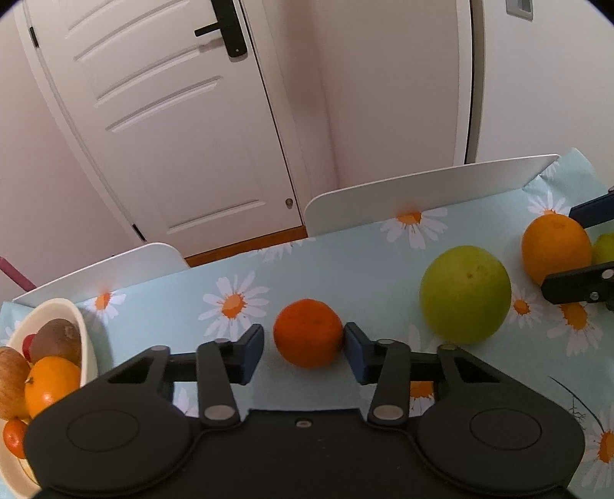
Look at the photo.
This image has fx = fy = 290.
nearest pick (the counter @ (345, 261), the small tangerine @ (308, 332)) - The small tangerine
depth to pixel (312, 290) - 20cm
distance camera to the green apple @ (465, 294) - 12cm
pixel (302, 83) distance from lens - 87cm
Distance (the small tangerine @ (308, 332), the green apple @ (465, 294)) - 8cm
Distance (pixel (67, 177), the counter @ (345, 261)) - 119cm
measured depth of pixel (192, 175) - 107cm
